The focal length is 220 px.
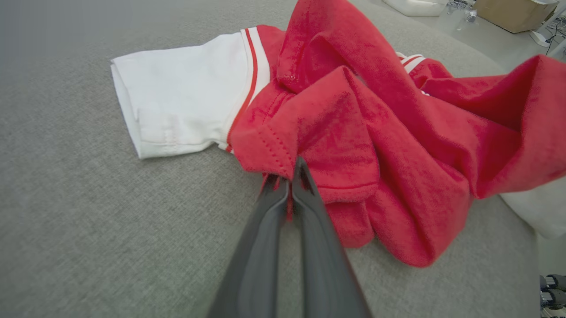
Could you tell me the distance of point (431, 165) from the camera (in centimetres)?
10.5

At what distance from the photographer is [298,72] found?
158mm

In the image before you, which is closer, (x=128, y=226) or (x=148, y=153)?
(x=128, y=226)

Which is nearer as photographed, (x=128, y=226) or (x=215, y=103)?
(x=128, y=226)

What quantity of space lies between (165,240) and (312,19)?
169 mm

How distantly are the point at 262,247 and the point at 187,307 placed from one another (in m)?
0.059

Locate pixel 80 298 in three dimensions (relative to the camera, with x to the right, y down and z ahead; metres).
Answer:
(-0.086, 0.062, 0.086)

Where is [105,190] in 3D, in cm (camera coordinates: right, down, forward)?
(-9.8, 2.1, 11.6)

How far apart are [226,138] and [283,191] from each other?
71mm

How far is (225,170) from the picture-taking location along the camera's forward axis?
0.439ft

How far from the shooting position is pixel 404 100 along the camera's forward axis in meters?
0.122

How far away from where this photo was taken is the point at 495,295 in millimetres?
122

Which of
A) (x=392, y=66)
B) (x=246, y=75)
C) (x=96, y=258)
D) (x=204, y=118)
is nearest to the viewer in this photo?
(x=96, y=258)

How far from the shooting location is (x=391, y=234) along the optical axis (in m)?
0.109

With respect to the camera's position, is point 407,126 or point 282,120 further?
point 407,126

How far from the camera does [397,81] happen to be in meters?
0.123

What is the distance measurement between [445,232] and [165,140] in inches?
6.43

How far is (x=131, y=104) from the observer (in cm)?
14.8

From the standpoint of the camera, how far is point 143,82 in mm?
162

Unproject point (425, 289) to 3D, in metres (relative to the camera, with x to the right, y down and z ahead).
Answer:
(0.078, 0.075, 0.114)

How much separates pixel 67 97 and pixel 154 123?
89 millimetres

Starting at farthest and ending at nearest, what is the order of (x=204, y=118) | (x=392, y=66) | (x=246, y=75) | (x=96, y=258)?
(x=246, y=75)
(x=204, y=118)
(x=392, y=66)
(x=96, y=258)

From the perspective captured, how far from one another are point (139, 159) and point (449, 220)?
17.3 centimetres
